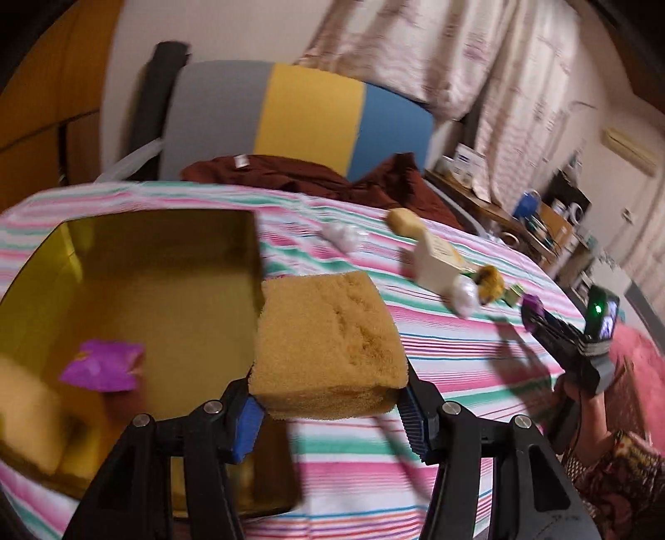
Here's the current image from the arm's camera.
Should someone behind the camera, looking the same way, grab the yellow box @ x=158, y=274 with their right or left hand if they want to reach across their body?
right
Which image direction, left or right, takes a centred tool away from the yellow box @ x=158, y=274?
right
